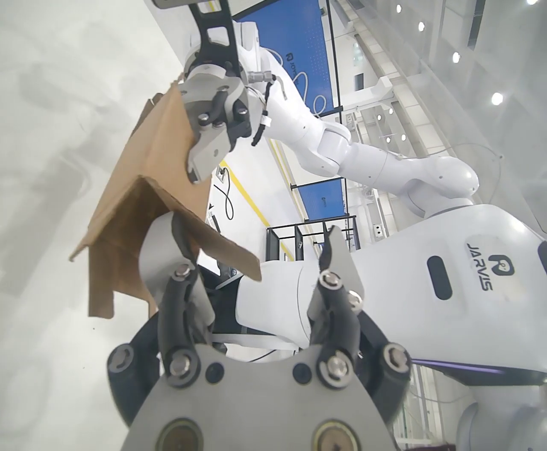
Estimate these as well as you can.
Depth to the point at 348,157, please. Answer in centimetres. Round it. About 45 cm.
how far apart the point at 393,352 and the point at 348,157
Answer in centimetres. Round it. Around 46 cm, point to point.
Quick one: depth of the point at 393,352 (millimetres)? It's 68 mm away.
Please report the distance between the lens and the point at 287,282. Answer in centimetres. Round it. I'd estimate 50 cm.
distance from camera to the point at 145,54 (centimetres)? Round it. Approximately 38 cm.
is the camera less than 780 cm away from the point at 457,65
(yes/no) yes
